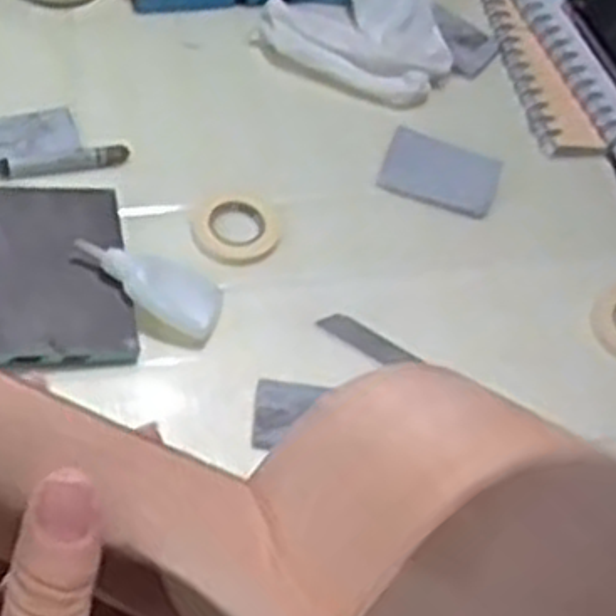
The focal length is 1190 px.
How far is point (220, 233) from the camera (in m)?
0.726
